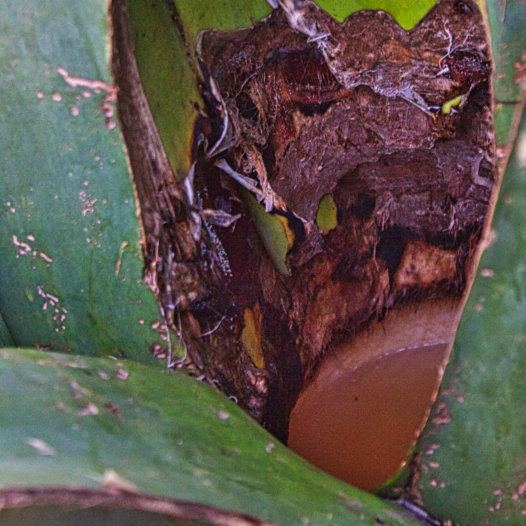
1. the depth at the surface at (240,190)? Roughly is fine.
Around 42 centimeters.
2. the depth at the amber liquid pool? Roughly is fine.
Around 53 centimeters.
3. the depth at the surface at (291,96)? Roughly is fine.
Around 49 centimeters.
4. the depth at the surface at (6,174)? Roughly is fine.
Around 32 centimeters.
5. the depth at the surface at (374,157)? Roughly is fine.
Around 55 centimeters.
